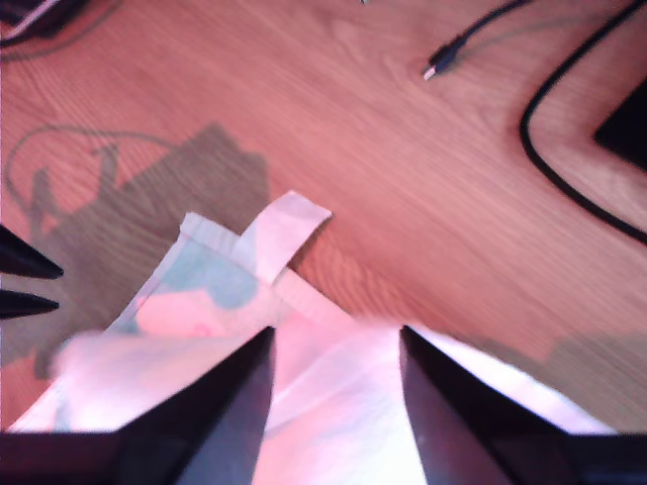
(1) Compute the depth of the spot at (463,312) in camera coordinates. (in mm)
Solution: Estimated at 199 millimetres.
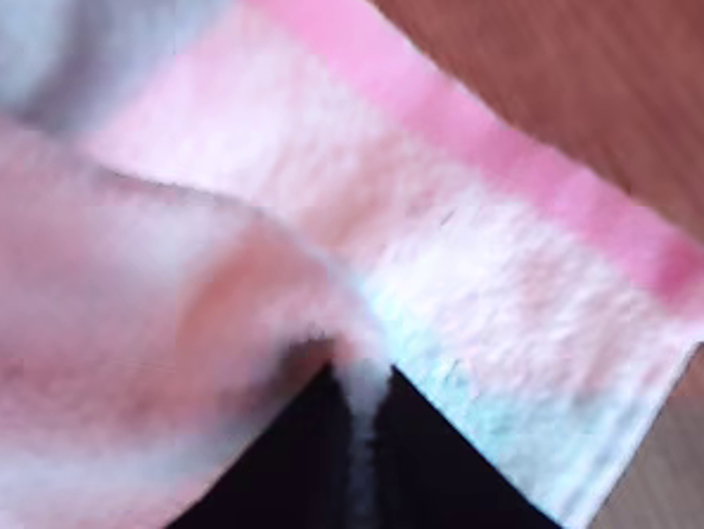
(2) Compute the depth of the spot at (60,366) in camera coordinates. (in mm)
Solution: Estimated at 161 millimetres.
